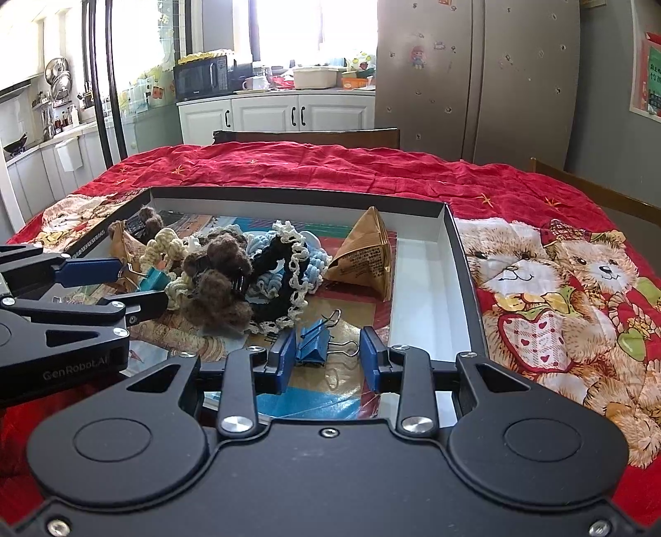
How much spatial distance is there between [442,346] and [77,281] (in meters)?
0.24

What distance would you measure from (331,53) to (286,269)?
81.62 inches

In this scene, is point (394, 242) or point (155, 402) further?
point (394, 242)

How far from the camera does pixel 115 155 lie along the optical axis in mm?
1499

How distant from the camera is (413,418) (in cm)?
5.9

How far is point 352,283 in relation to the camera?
0.20 m

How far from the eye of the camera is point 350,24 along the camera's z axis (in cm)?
160.8

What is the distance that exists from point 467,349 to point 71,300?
0.30 metres

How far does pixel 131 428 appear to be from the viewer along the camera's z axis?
46 millimetres

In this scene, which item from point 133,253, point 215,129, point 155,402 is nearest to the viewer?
point 155,402

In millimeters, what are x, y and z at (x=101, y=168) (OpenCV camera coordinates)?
(-1885, -760, 1944)

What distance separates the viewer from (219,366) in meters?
0.09

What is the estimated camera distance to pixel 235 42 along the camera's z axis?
173.5cm

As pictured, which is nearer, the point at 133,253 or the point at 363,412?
the point at 363,412

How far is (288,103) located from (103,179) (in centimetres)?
136.7

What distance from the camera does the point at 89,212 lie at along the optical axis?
35.7cm

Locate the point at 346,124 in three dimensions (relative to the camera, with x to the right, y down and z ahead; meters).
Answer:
(0.095, -0.749, 1.584)

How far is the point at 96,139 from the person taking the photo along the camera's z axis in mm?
1801

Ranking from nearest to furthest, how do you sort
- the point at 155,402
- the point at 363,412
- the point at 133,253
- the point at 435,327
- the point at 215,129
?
the point at 155,402 → the point at 363,412 → the point at 435,327 → the point at 133,253 → the point at 215,129

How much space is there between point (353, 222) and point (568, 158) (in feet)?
4.67

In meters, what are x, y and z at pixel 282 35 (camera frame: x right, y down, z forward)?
(-0.333, -1.618, 1.763)

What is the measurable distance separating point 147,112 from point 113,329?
2.19 m

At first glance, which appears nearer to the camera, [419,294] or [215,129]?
[419,294]
